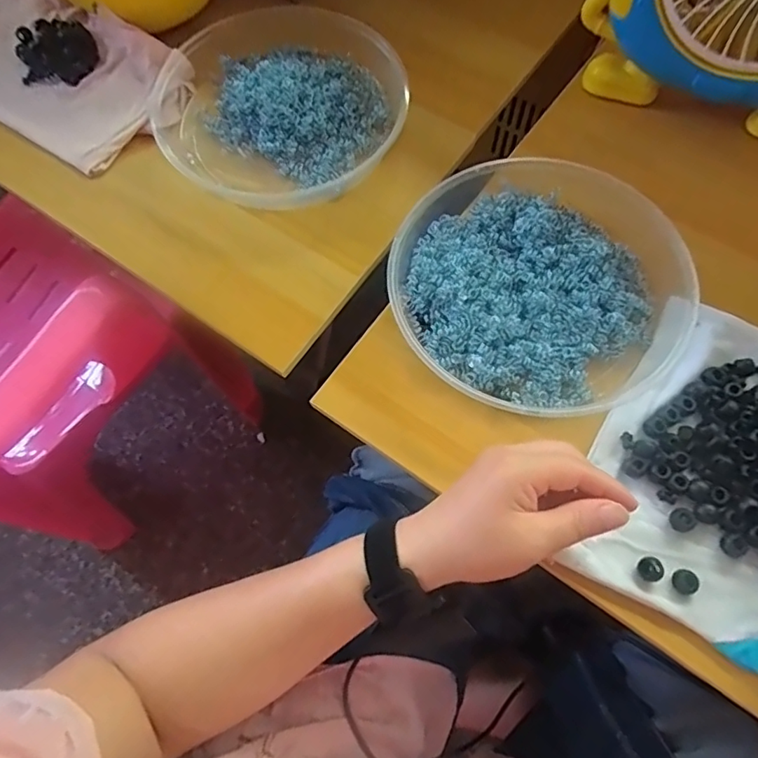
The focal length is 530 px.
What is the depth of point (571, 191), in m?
0.413
